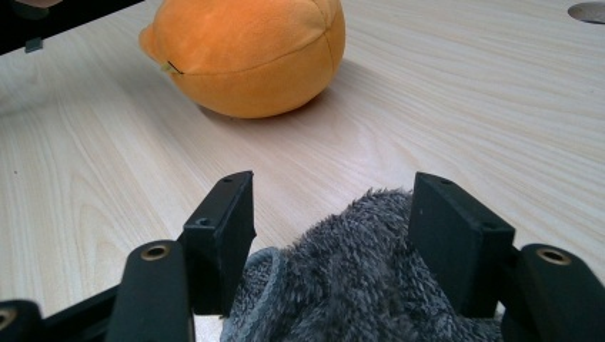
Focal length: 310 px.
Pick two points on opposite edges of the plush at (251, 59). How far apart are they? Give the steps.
Real span: about 13.5 cm
Edges: (153, 59), (340, 59)
Span in pixels = 340 - 153 = 187 px
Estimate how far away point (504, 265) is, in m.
0.067
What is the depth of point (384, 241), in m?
0.128
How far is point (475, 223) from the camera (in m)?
0.069
